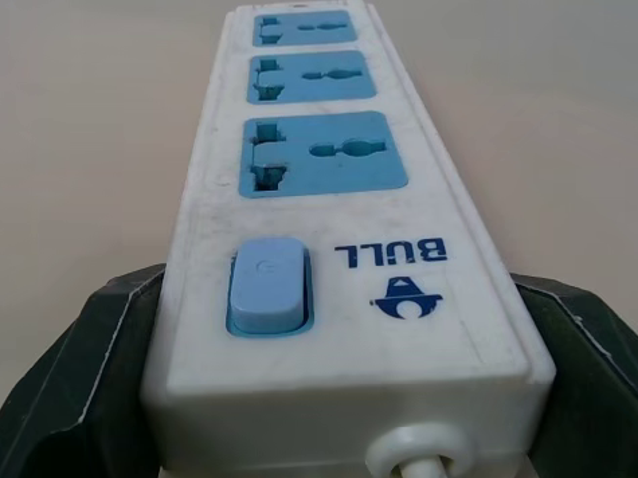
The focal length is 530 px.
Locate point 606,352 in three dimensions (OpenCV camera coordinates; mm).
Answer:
(35, 14, 67)

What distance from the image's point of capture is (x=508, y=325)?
75mm

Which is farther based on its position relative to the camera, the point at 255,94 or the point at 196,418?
the point at 255,94

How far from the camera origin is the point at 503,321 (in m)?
0.075

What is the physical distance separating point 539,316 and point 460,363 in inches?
0.68

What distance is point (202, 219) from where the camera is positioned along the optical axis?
3.73 inches

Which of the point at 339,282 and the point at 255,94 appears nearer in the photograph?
the point at 339,282

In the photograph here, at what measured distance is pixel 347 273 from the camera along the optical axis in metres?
0.084

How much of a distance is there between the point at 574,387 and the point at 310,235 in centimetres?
4.5

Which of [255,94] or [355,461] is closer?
[355,461]

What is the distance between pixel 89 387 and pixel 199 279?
0.087ft

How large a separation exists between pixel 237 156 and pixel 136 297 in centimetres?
4.5

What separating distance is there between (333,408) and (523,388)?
25mm

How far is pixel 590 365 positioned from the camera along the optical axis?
6.7 cm

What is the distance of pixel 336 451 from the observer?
0.248 feet

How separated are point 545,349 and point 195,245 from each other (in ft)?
0.183

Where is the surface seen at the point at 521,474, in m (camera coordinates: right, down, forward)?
(0.032, 0.037, 0.085)

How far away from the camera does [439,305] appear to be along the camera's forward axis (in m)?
0.078

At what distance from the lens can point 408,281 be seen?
3.23 inches

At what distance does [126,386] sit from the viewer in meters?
0.065

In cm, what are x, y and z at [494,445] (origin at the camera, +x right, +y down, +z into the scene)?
(2.5, 2.9, 7.7)
